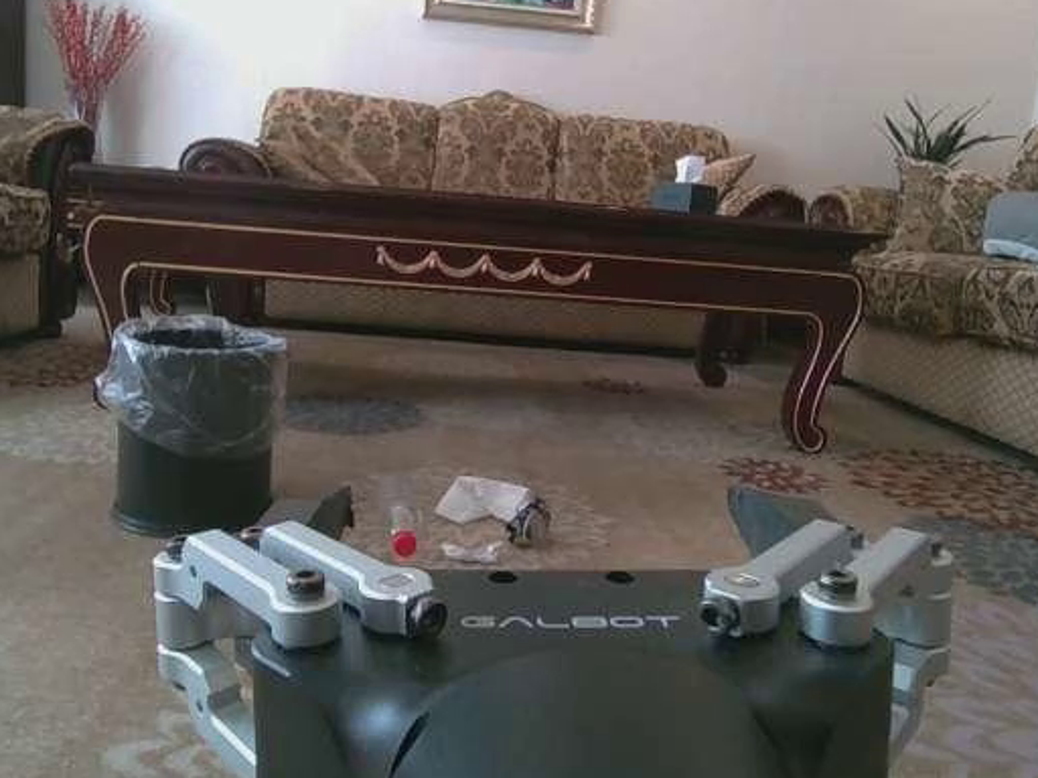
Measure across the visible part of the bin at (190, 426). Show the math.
True size ≈ 21.1 cm
Opposite edges: (118, 426), (278, 426)
Size in pixels = 278 - 118 = 160 px
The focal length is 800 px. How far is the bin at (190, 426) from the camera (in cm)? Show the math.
Distance from the camera = focal length * true size / size in pixels = 800 * 21.1 / 160 = 105.5 cm
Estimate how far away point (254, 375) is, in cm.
109.9
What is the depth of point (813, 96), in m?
3.70
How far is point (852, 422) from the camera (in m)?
2.07
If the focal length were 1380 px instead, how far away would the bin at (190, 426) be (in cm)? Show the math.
Distance from the camera = focal length * true size / size in pixels = 1380 * 21.1 / 160 = 182.0 cm
